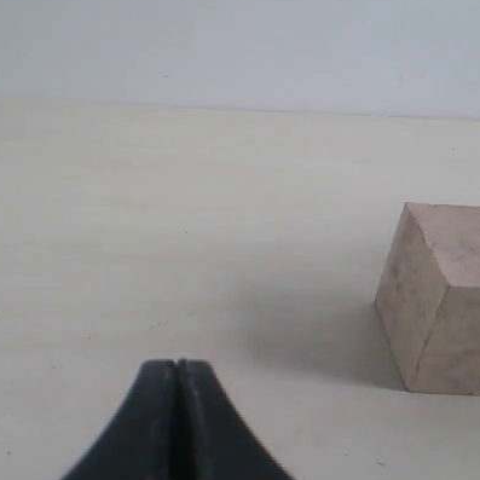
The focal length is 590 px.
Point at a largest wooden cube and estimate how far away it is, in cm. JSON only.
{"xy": [474, 301], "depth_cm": 29.3}
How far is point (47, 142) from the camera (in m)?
0.59
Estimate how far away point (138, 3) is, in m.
0.61
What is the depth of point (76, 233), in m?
0.46
